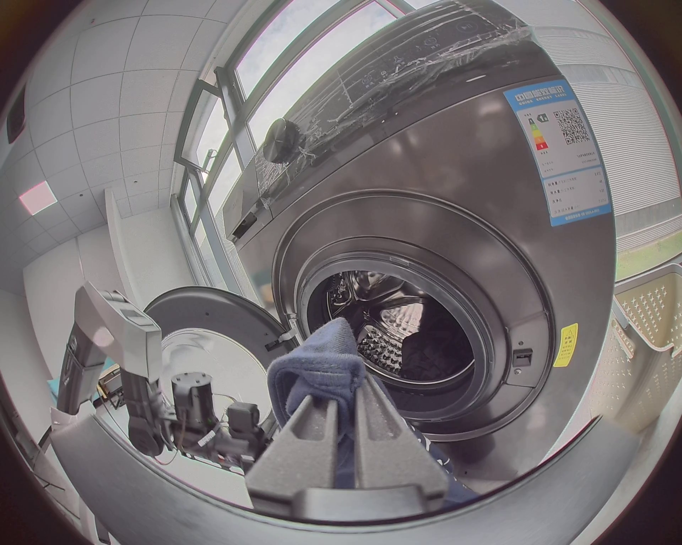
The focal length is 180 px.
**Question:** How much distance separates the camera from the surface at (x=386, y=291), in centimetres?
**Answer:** The depth is 55.3 cm.

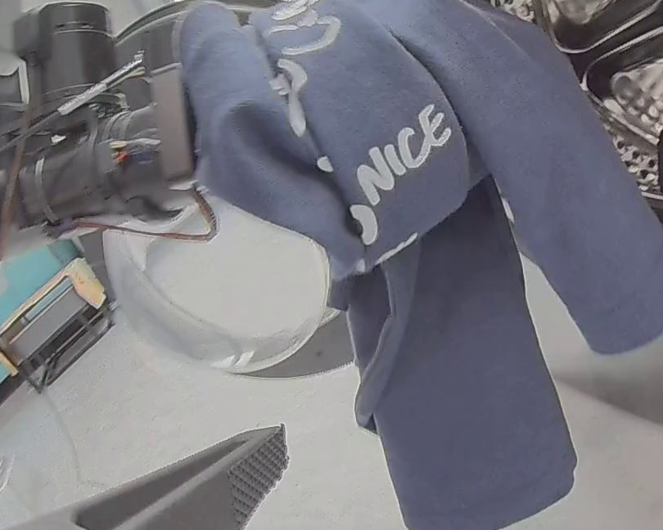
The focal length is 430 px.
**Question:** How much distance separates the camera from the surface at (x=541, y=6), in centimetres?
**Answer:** The depth is 49.0 cm.

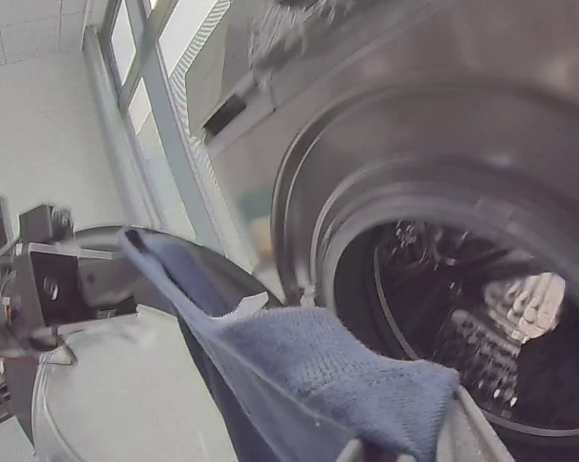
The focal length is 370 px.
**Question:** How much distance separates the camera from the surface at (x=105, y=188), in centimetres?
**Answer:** The depth is 336.5 cm.

